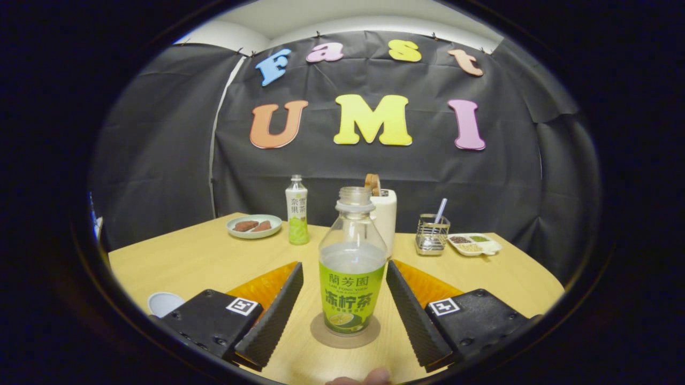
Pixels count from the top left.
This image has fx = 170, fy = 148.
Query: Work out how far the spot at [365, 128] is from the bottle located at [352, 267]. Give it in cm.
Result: about 60.0 cm
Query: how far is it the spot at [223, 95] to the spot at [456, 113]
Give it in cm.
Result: about 132.3 cm
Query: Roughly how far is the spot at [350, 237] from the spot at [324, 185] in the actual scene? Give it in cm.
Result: about 52.5 cm
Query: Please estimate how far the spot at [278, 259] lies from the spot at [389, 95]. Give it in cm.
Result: about 73.6 cm
